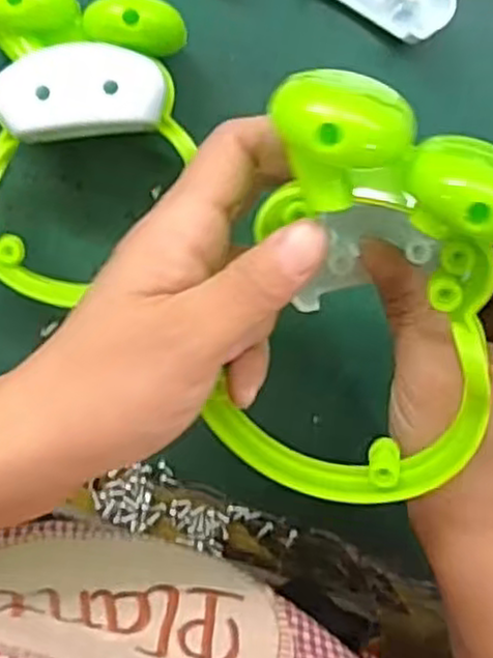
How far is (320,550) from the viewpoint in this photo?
0.38 meters

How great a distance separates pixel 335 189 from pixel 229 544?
0.22 meters

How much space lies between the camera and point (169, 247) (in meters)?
0.21

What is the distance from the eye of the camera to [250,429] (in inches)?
10.03

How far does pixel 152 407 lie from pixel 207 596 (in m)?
0.11

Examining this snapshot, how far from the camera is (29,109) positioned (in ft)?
0.93

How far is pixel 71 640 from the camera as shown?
0.792 feet

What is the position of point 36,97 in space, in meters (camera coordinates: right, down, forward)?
(-0.081, -0.090, 0.283)

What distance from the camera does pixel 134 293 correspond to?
8.26 inches

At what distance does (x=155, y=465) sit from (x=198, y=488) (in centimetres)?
2.4

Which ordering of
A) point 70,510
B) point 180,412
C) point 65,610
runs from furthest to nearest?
point 70,510
point 65,610
point 180,412

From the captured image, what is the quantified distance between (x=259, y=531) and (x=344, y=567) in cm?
4.8

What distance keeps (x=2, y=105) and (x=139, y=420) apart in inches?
5.95

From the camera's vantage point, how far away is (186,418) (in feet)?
0.72

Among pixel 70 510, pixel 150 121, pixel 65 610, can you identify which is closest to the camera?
pixel 65 610

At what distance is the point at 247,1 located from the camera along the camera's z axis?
0.33 meters

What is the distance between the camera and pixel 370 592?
389mm

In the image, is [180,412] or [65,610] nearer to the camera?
[180,412]

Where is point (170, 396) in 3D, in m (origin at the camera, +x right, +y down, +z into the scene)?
(-0.021, 0.018, 0.210)

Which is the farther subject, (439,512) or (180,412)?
(439,512)

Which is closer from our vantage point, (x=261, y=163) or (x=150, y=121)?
(x=261, y=163)

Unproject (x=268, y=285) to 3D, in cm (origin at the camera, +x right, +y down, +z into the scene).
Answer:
(0.7, -1.3, 21.6)

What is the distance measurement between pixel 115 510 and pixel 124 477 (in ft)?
0.05
